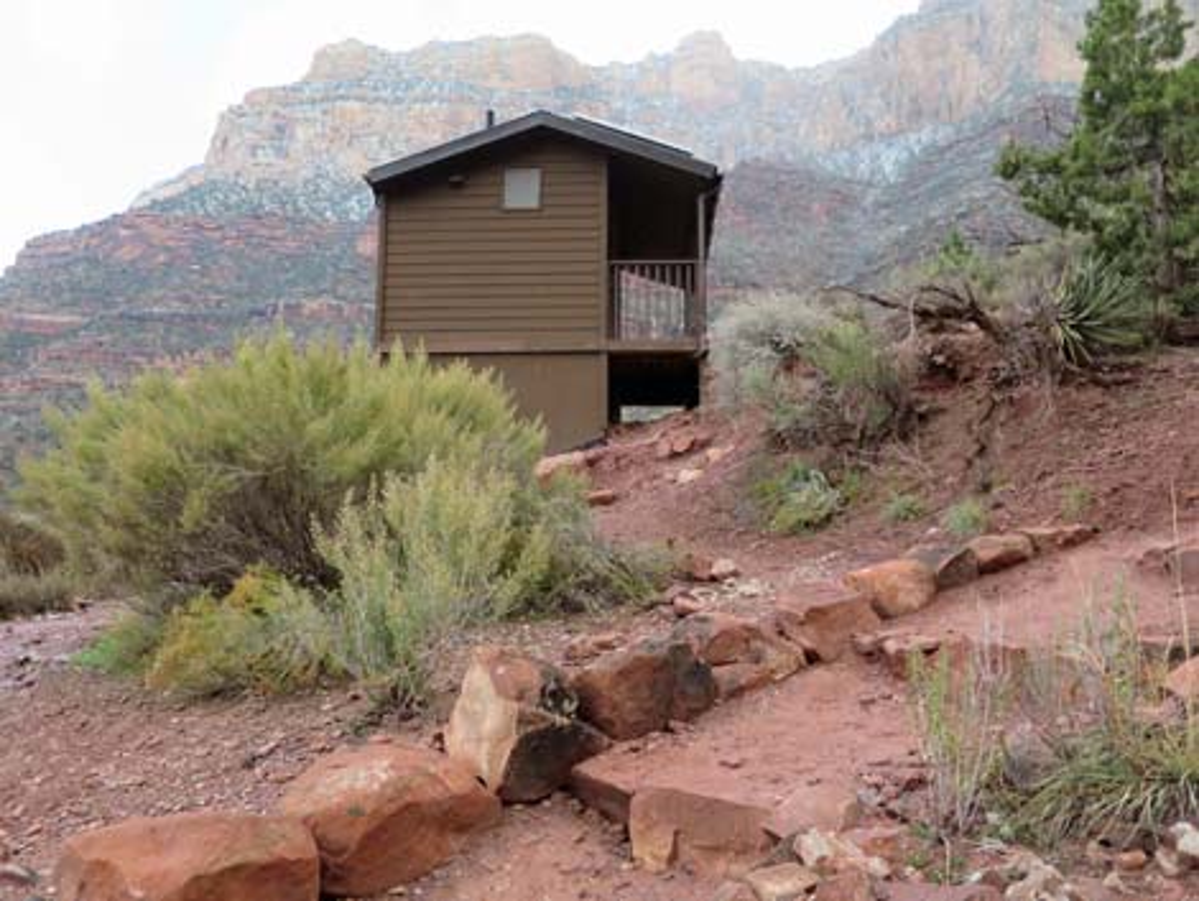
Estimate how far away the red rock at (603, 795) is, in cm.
293.2
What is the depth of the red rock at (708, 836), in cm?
259.0
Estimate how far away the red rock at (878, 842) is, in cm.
229.5
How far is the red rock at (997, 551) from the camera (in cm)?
494.3
